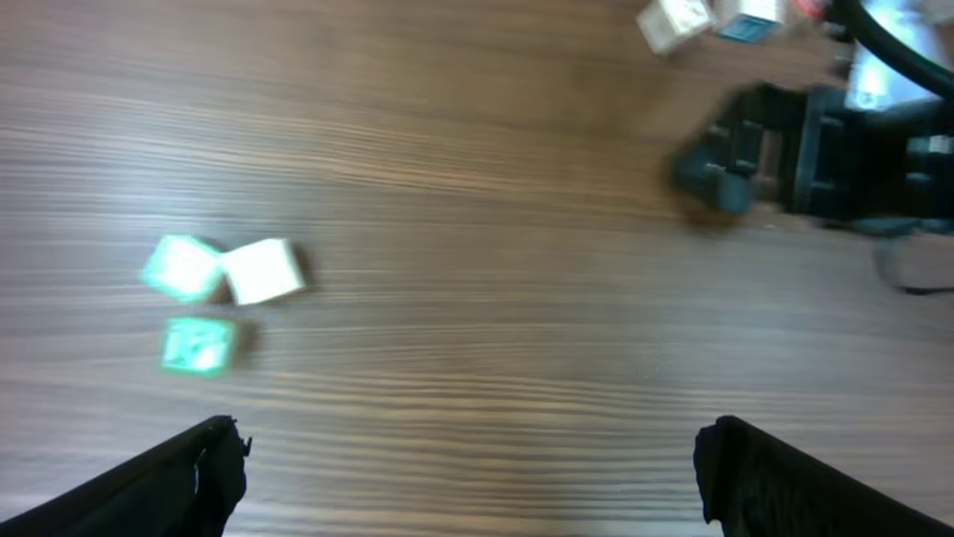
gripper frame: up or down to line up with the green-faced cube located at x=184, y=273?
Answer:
For pointing at the green-faced cube located at x=184, y=273, the required vertical shift in gripper coordinates is down.
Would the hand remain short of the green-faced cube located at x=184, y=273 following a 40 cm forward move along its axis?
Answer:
no
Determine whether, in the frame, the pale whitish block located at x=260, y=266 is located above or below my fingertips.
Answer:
In the frame, the pale whitish block located at x=260, y=266 is above the fingertips.
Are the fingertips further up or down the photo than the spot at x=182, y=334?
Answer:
The fingertips are further down in the photo.
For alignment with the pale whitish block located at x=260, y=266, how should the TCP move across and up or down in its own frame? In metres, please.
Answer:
The sideways and vertical offset from the gripper's axis to the pale whitish block located at x=260, y=266 is 0.119 m left and 0.043 m down.
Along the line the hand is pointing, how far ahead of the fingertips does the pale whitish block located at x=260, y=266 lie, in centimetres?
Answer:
The remaining forward travel before the fingers are even with the pale whitish block located at x=260, y=266 is 16.8 cm.
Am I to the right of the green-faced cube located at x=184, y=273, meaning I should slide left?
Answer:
yes
